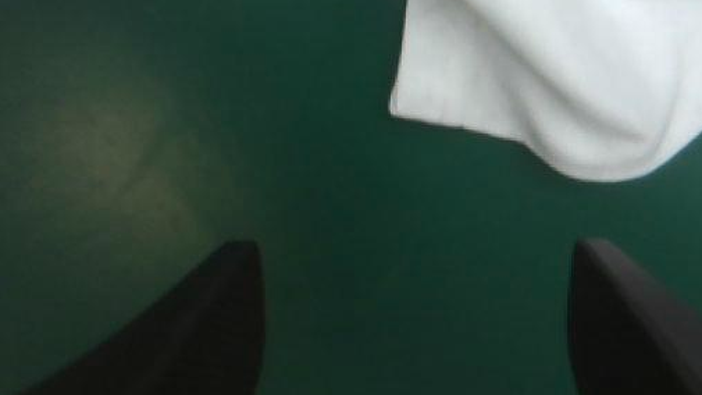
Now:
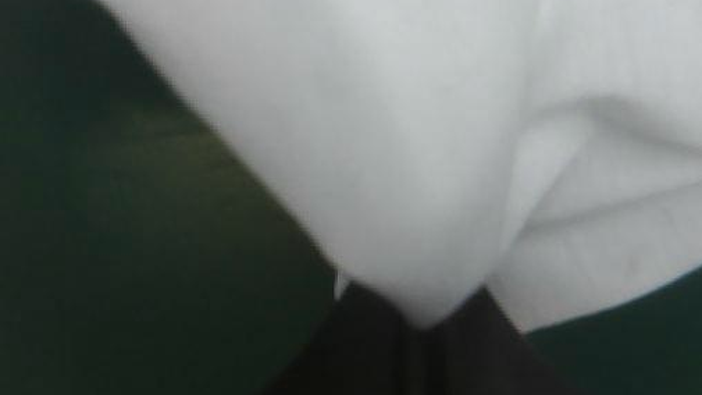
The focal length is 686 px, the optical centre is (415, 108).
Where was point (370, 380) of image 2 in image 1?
on the gripper
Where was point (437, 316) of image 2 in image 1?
on the gripper
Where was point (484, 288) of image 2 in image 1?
on the gripper
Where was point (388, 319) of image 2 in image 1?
on the gripper
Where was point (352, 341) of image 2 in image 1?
on the gripper
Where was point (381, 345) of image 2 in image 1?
on the gripper
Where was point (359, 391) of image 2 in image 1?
on the gripper
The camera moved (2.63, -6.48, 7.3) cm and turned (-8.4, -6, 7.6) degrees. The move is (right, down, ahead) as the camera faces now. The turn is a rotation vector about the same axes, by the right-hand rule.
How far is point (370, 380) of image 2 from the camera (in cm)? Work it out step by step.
Same point in image 1: it moves with the camera, so can't triangulate
Estimated depth ≈ 7.5 cm
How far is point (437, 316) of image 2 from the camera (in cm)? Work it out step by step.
Same point in image 1: it moves with the camera, so can't triangulate
Estimated depth ≈ 9.3 cm
